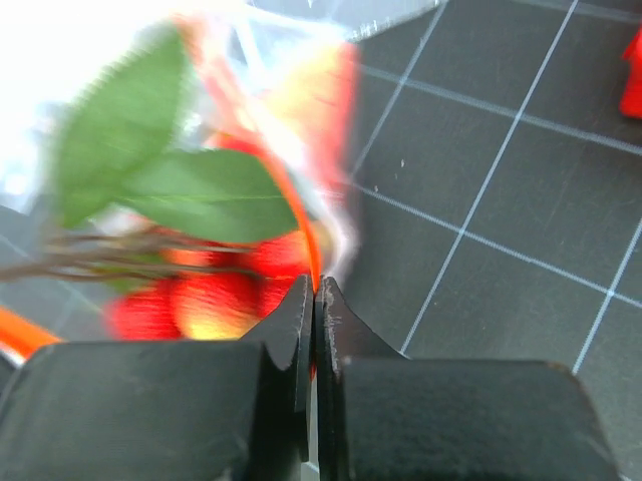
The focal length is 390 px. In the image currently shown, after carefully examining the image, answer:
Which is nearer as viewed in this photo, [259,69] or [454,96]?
[454,96]

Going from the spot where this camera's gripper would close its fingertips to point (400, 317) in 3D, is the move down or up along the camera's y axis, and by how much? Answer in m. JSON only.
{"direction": "down", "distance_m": 0.043}

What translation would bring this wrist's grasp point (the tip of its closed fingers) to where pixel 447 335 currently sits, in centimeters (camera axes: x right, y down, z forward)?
(9.8, 5.4, 14.8)

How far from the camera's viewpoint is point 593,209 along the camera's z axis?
0.289m

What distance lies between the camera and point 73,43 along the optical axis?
479 millimetres

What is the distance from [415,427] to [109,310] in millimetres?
417

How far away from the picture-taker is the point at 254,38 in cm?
40.7

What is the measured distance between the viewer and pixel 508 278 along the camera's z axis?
0.966 feet

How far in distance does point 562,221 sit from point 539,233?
0.74 inches

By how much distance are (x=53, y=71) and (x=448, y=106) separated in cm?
46.9

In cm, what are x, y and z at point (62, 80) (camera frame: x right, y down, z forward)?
(-31.3, -19.2, 46.8)

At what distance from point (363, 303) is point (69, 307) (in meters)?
0.304

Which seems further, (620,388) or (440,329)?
(440,329)

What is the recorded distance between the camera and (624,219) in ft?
0.925

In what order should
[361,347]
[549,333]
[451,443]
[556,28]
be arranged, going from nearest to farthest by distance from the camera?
[451,443] < [361,347] < [549,333] < [556,28]

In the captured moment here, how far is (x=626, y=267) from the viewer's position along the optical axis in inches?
10.83

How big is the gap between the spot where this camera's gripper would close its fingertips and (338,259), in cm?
17.9

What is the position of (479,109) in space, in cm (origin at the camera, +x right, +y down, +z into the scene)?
(13.3, -11.0, 33.0)

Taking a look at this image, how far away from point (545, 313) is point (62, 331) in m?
0.442

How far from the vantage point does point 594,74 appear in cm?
31.1

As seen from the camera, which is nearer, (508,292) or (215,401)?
(215,401)

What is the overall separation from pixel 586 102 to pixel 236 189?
0.977 feet

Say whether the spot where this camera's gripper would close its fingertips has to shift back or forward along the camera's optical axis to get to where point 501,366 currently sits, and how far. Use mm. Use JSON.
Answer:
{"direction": "back", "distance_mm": 115}

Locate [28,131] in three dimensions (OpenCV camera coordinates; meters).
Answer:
(-0.356, -0.131, 0.471)

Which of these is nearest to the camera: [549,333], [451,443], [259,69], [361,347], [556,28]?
[451,443]

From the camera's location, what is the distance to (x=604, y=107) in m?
0.303

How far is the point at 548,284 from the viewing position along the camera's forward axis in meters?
0.286
